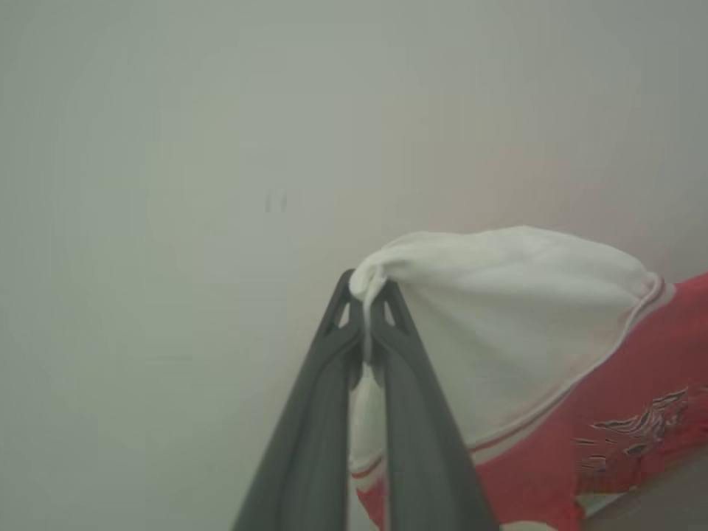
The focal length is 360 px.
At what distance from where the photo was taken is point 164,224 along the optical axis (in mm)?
267

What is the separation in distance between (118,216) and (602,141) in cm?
38.5

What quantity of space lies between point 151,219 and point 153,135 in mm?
58

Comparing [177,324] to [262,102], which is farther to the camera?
[177,324]

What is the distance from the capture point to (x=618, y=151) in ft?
0.967

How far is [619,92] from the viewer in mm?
275

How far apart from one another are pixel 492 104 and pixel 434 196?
0.272 ft

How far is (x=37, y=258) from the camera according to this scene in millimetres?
265

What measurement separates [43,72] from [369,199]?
0.748ft

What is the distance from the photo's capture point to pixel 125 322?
0.290 metres

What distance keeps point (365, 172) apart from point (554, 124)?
16.0 cm

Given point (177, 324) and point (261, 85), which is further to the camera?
point (177, 324)

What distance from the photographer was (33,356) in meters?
0.290

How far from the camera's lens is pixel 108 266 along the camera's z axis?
272 mm

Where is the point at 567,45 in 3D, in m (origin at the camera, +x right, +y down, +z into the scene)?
(0.166, -0.172, 0.259)

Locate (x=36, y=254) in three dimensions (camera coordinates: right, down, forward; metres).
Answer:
(-0.224, -0.008, 0.264)

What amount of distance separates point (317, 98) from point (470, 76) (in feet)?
0.377

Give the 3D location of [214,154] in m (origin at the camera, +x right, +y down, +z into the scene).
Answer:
(-0.096, -0.078, 0.256)

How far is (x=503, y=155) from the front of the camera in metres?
0.279

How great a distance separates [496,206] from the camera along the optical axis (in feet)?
0.949
